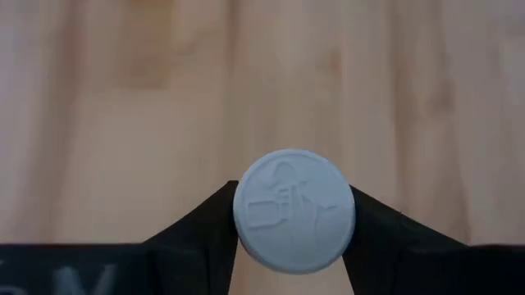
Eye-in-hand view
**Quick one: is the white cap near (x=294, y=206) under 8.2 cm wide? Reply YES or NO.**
YES

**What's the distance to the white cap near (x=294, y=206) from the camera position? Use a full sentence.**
In camera coordinates, the white cap near (x=294, y=206) has a depth of 8.2 cm.

